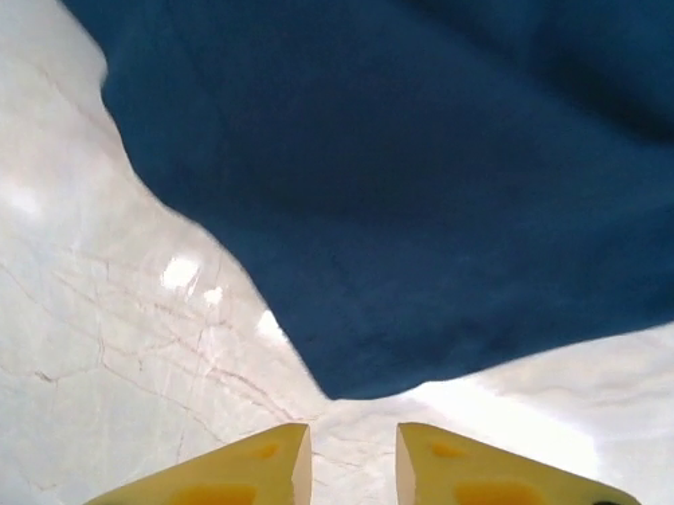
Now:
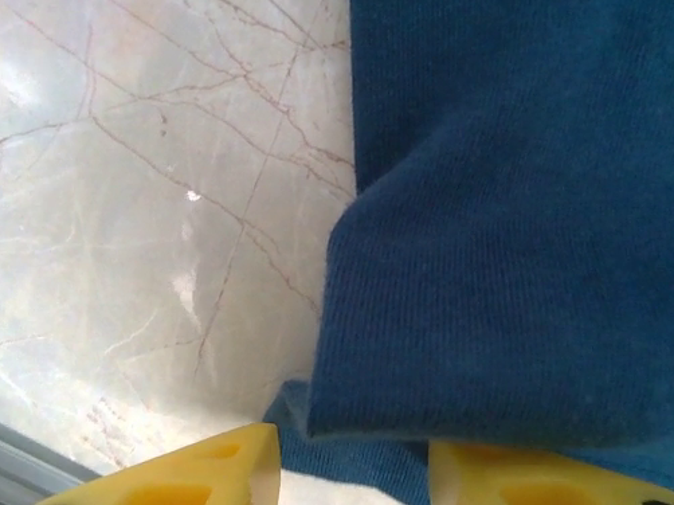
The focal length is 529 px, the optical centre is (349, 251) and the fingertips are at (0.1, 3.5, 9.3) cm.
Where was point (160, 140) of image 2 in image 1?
[139, 372]
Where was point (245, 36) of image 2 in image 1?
[175, 322]
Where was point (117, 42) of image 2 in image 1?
[113, 330]
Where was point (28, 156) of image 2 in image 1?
[71, 385]
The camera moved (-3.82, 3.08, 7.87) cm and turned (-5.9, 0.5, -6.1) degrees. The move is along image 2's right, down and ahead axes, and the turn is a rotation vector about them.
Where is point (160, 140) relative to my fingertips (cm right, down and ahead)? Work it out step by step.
Same point in image 1: (139, 372)
Lens distortion: small
Without the rotation = (139, 372) rotated by (5.9, -0.5, 6.1) degrees = (128, 293)
Disparity in y = 293 − 140 = 153 px
Pixels from centre = 293 − 251 = 42 px
Depth = (focal length × move down − pixels from centre × move ahead) ÷ disparity = (529 × 3.08 − 42 × 7.87) ÷ 153 = (1629.32 − 330.54) ÷ 153 = 1298.78 ÷ 153 = 8.5 cm
Right of the camera = (x − centre x) × depth ÷ focal length = (160 − 349) × 8.5 ÷ 529 = -3.0 cm
Down from the camera = (y − centre y) × depth ÷ focal length = (140 − 251) × 8.5 ÷ 529 = -1.8 cm
From the fingertips = (right, down, depth) − fingertips = (-3.0, -1.8, 8.5) − (0.1, 3.5, 9.3) = (-3.1, -5.3, -0.8) cm
Would closing now pinch that exact spot? no
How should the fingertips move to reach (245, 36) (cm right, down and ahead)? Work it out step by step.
Same point in image 1: (175, 322)
Lens distortion: small
Without the rotation = (175, 322) rotated by (5.9, -0.5, 6.1) degrees = (167, 248)
Disparity in y = 248 − 36 = 212 px
Pixels from centre = 248 − 251 = -3 px
Depth = (focal length × move down − pixels from centre × move ahead) ÷ disparity = (529 × 3.08 − (-3) × 7.87) ÷ 212 = (1629.32 − (-23.61)) ÷ 212 = 1652.93 ÷ 212 = 7.8 cm
Right of the camera = (x − centre x) × depth ÷ focal length = (245 − 349) × 7.8 ÷ 529 = -1.5 cm
Down from the camera = (y − centre y) × depth ÷ focal length = (36 − 251) × 7.8 ÷ 529 = -3.2 cm
From the fingertips = (right, down, depth) − fingertips = (-1.5, -3.2, 7.8) − (0.1, 3.5, 9.3) = (-1.6, -6.7, -1.5) cm
Would closing now pinch that exact spot? no
